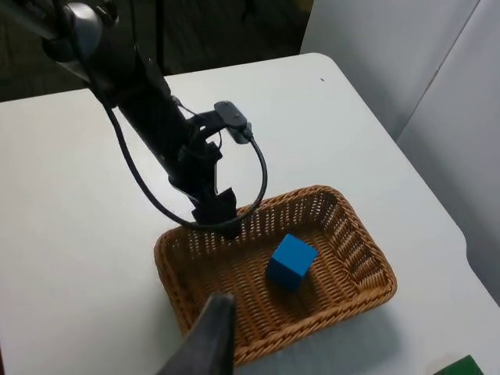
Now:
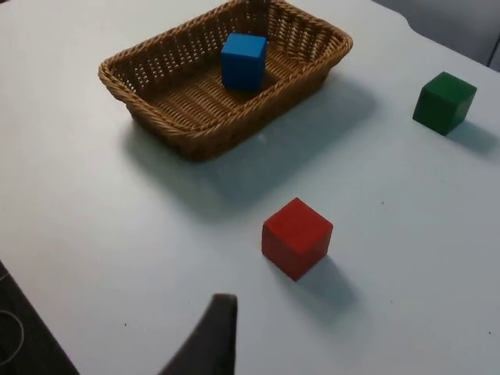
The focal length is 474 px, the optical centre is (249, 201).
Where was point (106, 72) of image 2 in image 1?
[162, 250]
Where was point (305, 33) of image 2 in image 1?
[358, 248]
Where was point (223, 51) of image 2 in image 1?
[274, 255]
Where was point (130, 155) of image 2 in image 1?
[156, 328]
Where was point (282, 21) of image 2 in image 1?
[342, 223]
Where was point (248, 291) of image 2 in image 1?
out of view
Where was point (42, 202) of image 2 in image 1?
[64, 359]
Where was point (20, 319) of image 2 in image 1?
hidden
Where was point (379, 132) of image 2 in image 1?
out of view
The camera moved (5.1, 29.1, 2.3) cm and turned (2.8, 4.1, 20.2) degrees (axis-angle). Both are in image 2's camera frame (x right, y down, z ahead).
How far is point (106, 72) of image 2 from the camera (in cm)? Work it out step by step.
Match in image 1: (162, 250)
Lens distortion: small
Without the rotation = (162, 250) rotated by (-2.8, -4.1, -20.2) degrees = (153, 308)
Shift in y = 308 - 72 = 236 px
Pixels from centre = 308 - 201 = 107 px
Depth = (focal length * move down - pixels from centre * move ahead) / shift = (474 * 29.1 - 107 * 2.3) / 236 = (13793.4 - 246.1) / 236 = 13547.3 / 236 = 57.4 cm
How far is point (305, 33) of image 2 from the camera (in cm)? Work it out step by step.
Match in image 1: (358, 248)
Lens distortion: small
Without the rotation = (358, 248) rotated by (-2.8, -4.1, -20.2) degrees = (337, 236)
Shift in y = 236 - 33 = 203 px
Pixels from centre = 236 - 201 = 35 px
Depth = (focal length * move down - pixels from centre * move ahead) / shift = (474 * 29.1 - 35 * 2.3) / 203 = (13793.4 - 80.5) / 203 = 13712.9 / 203 = 67.6 cm
